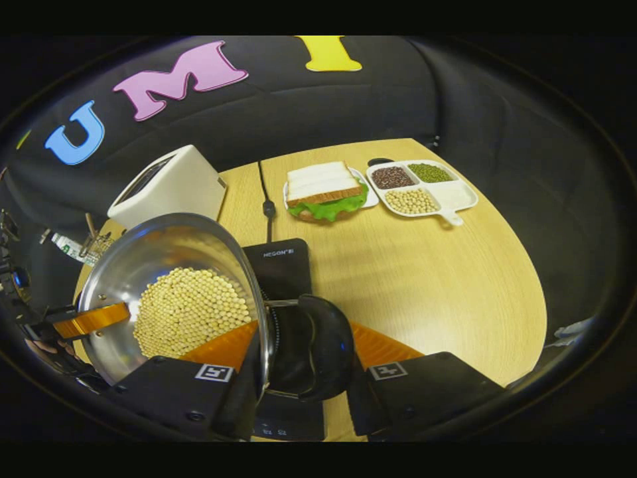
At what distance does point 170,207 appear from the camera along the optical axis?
21.0 centimetres

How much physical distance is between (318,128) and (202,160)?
35.8 centimetres

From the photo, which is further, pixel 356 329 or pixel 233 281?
pixel 233 281

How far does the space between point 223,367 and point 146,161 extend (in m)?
0.733

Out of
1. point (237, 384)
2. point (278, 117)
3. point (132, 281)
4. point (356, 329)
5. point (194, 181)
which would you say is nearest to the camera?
point (237, 384)

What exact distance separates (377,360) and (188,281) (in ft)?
0.696

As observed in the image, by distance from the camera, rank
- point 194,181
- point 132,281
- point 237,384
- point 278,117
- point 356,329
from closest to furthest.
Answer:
point 237,384
point 356,329
point 132,281
point 194,181
point 278,117

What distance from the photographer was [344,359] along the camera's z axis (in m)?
0.084

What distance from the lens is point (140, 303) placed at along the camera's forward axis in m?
0.168

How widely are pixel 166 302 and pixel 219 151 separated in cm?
51.2

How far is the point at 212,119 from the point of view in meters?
0.385

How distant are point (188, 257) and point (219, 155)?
1.520ft

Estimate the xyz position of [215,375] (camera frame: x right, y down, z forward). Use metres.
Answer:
(-0.040, 0.061, 0.053)

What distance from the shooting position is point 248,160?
0.548 meters

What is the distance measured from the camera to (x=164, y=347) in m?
0.134

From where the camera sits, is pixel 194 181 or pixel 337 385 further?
pixel 194 181

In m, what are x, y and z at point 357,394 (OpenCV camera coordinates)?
(0.021, 0.076, 0.059)

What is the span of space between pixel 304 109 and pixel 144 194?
46.3 centimetres

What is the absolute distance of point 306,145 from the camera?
0.543 metres

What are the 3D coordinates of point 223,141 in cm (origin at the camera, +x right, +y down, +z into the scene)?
(-26.2, -33.2, 46.1)

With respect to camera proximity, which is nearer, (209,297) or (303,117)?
(209,297)

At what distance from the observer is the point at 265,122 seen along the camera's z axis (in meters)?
0.446

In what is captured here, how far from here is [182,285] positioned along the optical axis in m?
0.186
